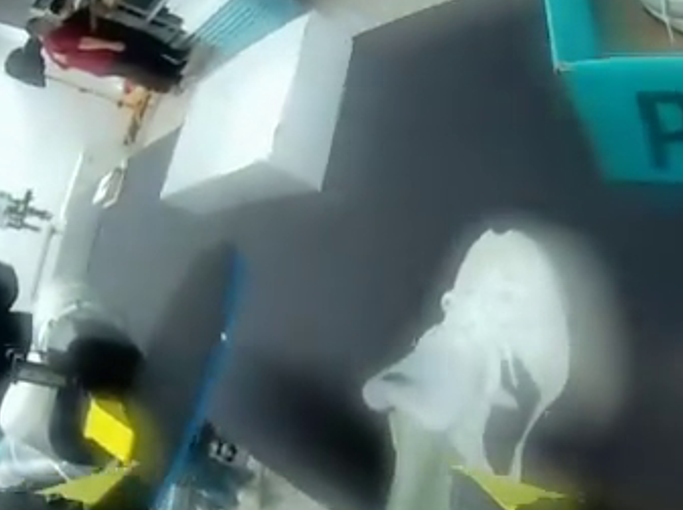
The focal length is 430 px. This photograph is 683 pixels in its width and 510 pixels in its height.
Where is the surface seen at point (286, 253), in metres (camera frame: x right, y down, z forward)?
(-0.081, -0.002, 0.631)

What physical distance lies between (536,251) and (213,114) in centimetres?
62.3

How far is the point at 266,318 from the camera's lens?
0.621 metres

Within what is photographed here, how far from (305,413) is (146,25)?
5.211 meters

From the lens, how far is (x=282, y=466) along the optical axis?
509 millimetres

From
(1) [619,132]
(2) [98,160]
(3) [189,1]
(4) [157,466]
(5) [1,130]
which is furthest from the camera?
(2) [98,160]

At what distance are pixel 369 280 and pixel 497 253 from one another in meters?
0.193

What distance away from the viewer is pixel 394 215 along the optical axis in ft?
1.660

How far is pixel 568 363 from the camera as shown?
1.047 ft

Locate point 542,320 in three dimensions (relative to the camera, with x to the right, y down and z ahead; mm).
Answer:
(160, 47, 311)

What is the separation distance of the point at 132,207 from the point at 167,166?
257mm

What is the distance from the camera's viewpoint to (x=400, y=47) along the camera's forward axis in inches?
23.03

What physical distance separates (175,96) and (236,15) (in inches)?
75.21

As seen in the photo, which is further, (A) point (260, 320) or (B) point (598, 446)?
(A) point (260, 320)

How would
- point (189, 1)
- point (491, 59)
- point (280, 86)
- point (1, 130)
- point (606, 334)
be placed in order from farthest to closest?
point (1, 130), point (189, 1), point (280, 86), point (491, 59), point (606, 334)

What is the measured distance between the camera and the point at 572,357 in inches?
12.56

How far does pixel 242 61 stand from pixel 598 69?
0.656 metres

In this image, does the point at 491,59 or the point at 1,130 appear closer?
the point at 491,59

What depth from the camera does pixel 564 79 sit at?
24.1cm

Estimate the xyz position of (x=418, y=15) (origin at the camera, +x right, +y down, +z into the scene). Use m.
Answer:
(0.123, -0.373, 0.579)

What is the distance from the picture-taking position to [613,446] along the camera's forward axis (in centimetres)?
26.8

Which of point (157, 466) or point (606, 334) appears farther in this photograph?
point (606, 334)

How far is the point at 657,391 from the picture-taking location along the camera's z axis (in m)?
0.258
